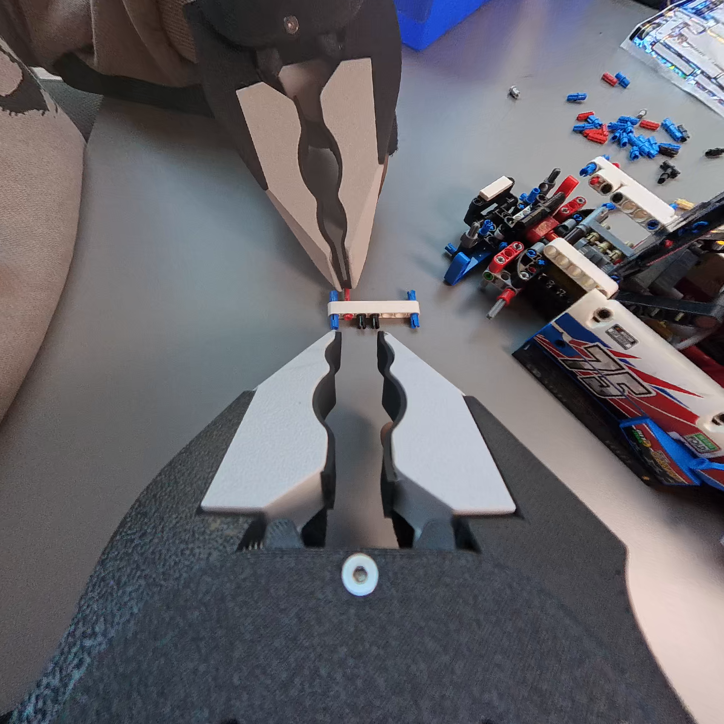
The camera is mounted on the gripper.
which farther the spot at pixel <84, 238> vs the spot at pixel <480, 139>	spot at pixel <480, 139>
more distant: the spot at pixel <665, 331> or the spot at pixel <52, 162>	spot at pixel <52, 162>
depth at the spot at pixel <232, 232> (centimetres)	20.2
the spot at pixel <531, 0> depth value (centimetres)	34.7
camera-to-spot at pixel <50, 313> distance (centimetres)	16.9
